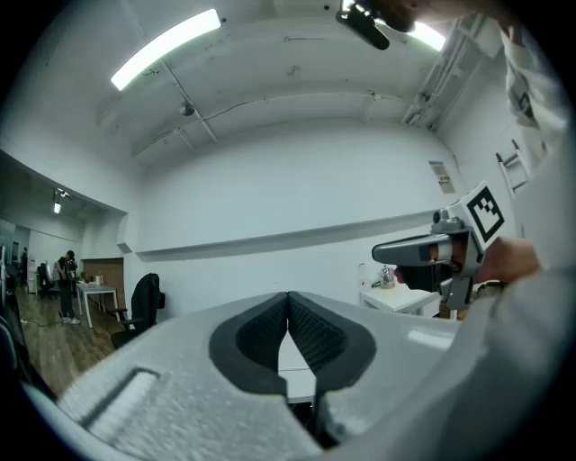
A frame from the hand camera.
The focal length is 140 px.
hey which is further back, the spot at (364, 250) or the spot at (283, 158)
The spot at (283, 158).
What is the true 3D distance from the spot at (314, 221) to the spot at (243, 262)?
0.94 m.
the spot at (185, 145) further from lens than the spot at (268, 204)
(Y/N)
Y.
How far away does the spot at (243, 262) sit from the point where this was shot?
1.52 m.
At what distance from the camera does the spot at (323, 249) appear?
1.45 m.
